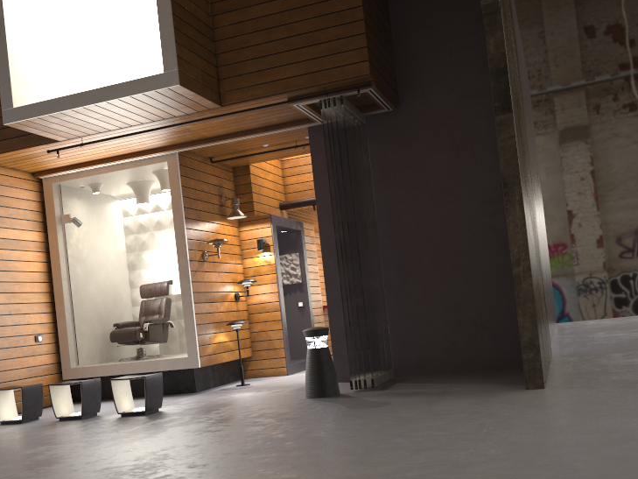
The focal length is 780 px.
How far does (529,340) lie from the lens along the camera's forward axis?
6.51 m

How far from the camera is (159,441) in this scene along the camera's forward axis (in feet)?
18.5

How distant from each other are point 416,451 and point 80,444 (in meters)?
2.98

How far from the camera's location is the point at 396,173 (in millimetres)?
8982

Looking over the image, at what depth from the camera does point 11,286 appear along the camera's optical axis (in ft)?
30.9

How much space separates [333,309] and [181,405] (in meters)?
2.10

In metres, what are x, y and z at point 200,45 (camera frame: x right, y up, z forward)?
(-1.19, 1.94, 7.91)

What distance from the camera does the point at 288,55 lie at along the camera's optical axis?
7.95 meters

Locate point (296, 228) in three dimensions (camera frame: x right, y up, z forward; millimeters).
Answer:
(-356, 173, 12103)

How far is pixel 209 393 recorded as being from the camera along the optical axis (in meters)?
9.32

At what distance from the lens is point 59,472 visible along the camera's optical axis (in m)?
4.75

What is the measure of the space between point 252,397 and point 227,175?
3.93 metres

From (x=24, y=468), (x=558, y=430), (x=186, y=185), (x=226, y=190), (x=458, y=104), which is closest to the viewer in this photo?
(x=558, y=430)

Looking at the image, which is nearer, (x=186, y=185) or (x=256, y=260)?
(x=186, y=185)

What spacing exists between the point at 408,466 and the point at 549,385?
3124mm

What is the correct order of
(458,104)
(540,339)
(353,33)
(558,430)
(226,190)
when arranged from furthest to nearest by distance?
(226,190), (458,104), (353,33), (540,339), (558,430)

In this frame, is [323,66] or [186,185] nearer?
[323,66]

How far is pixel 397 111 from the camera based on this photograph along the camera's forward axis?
902 centimetres

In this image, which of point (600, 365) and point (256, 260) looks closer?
point (600, 365)

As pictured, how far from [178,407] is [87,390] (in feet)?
3.14

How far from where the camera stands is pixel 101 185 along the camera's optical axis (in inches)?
419

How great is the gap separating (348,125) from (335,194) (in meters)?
0.74

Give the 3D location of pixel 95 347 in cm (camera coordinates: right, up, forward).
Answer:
(-310, -149, 1060)
